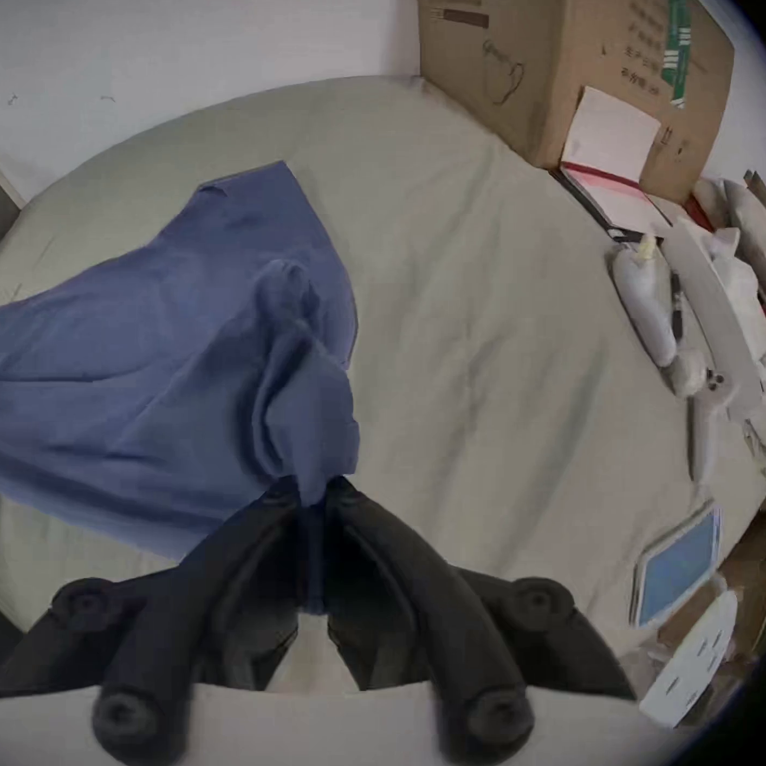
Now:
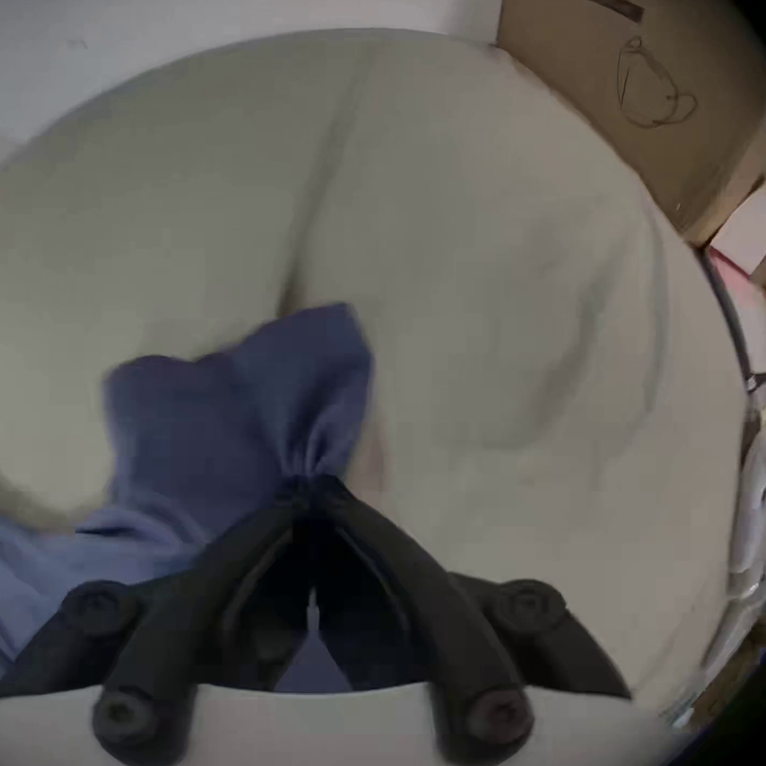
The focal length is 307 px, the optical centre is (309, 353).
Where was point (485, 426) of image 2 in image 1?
[342, 228]
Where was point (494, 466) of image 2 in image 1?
[347, 239]
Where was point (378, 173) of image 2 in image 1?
[305, 163]
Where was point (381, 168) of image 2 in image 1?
[306, 161]
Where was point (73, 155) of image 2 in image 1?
[124, 174]
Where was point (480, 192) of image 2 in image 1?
[354, 162]
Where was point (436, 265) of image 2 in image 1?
[325, 189]
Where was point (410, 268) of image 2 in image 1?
[313, 191]
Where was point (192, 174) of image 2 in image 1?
[215, 174]
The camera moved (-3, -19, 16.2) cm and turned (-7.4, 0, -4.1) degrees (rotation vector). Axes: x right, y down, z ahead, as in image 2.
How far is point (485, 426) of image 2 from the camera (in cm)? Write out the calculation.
Match in image 1: (342, 228)
Lens distortion: too large to triangulate
Depth by eye ≈ 11.3 cm
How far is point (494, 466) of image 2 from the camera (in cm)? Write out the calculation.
Match in image 1: (347, 239)
Lens distortion: too large to triangulate
Depth by eye ≈ 10.7 cm
